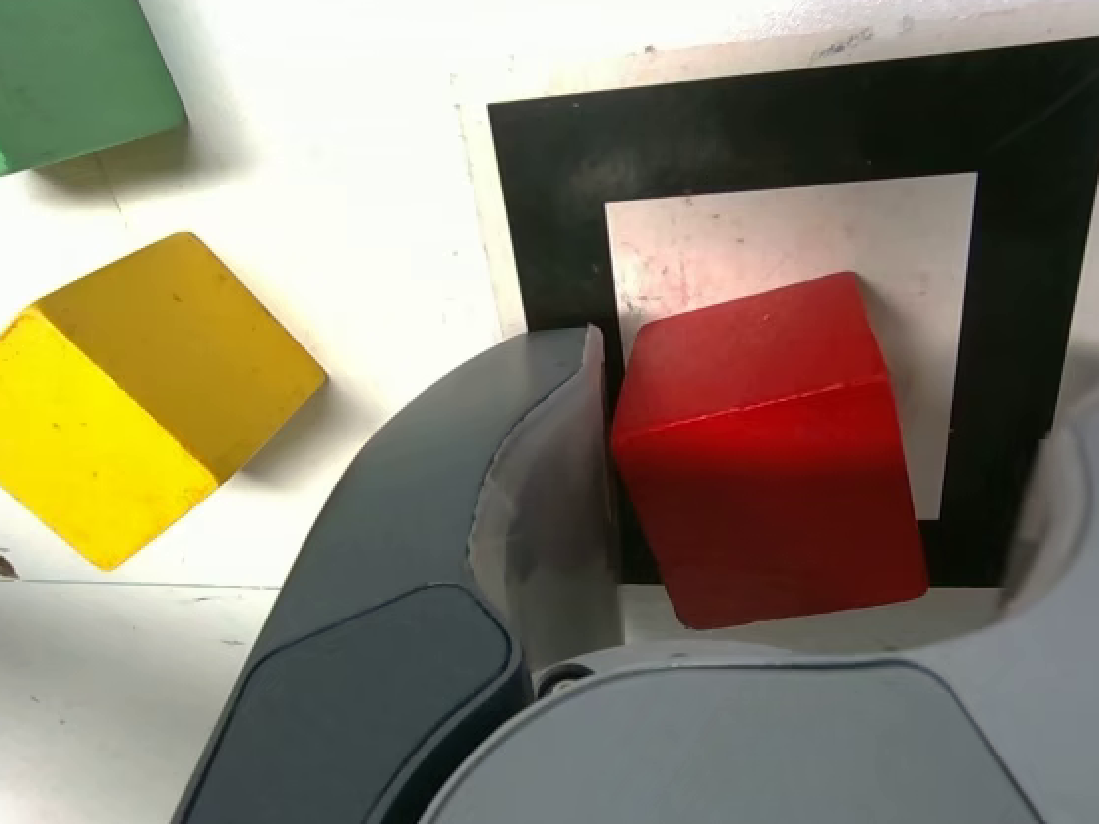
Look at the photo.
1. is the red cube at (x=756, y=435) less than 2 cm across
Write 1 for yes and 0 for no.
0
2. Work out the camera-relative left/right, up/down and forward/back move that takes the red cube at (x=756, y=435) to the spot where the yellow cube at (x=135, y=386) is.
left: 9.8 cm, up: 0.8 cm and forward: 1.5 cm
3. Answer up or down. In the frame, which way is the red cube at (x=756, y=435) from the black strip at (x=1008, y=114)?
down
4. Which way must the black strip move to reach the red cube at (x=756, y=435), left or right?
left
